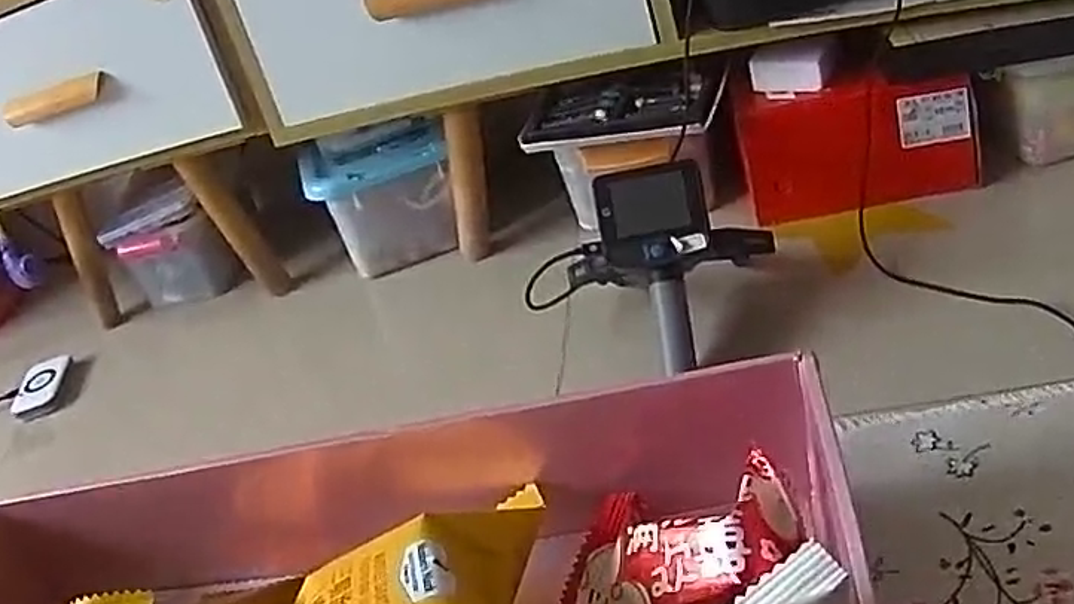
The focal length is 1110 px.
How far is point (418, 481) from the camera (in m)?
0.292
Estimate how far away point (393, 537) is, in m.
0.250
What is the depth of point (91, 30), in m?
0.985
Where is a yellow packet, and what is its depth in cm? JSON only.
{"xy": [429, 591], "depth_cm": 22.2}
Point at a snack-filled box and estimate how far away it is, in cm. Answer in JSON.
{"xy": [668, 444], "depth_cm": 27.4}
